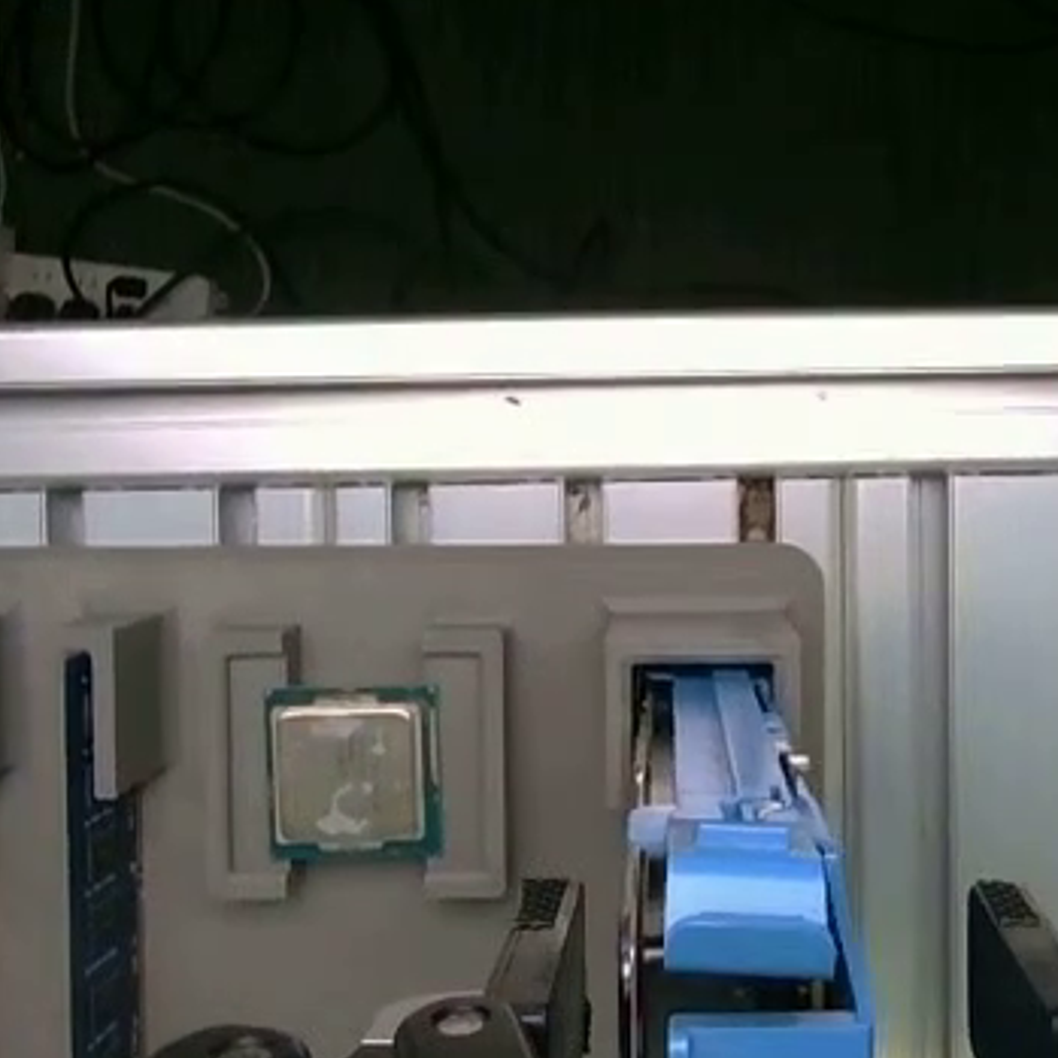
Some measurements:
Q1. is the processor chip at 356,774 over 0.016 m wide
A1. yes

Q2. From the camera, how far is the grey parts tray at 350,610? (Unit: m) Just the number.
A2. 0.267

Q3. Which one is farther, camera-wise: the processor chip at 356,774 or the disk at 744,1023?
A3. processor chip

